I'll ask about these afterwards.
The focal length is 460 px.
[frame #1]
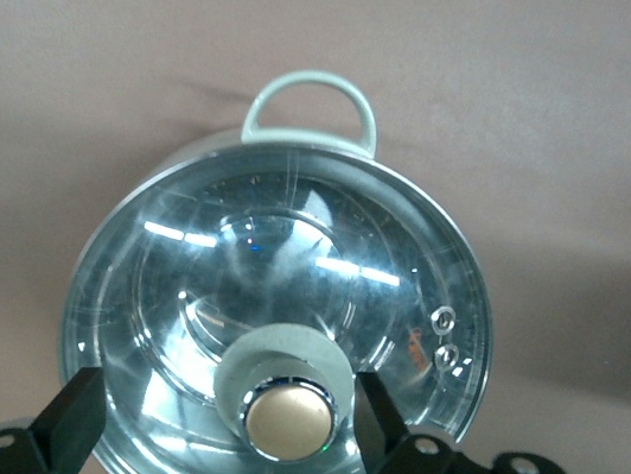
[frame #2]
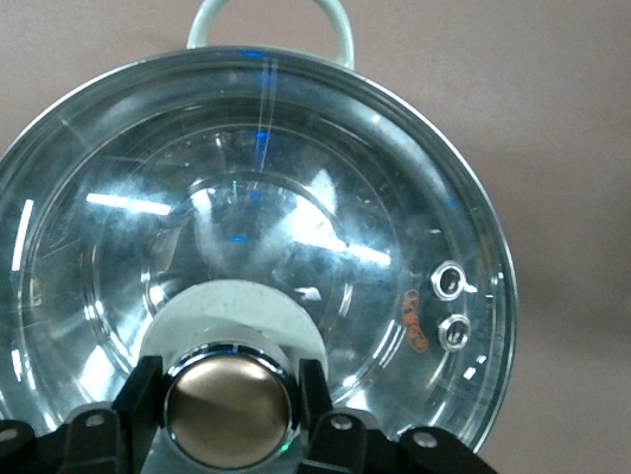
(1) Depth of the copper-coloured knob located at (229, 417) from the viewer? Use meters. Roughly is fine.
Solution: 0.14 meters.
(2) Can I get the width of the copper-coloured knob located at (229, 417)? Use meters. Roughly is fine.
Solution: 0.04 meters.
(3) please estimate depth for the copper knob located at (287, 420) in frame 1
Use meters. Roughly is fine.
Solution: 0.20 meters.
